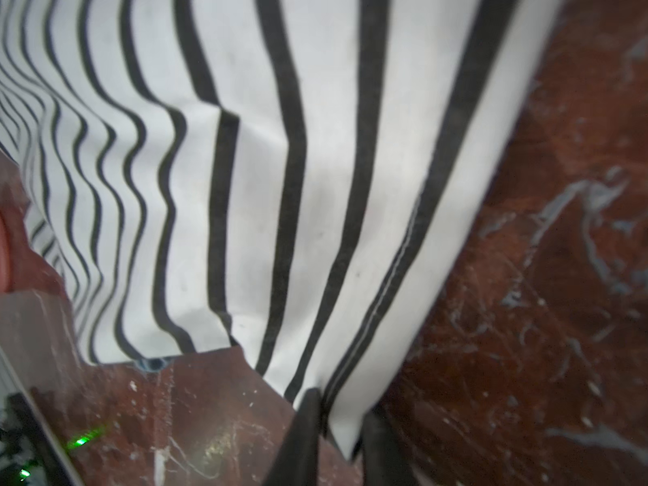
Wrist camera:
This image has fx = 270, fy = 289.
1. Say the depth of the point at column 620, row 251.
Approx. 58 millimetres
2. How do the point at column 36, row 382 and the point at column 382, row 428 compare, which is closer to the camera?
The point at column 382, row 428
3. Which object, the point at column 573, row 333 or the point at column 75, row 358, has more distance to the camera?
The point at column 75, row 358
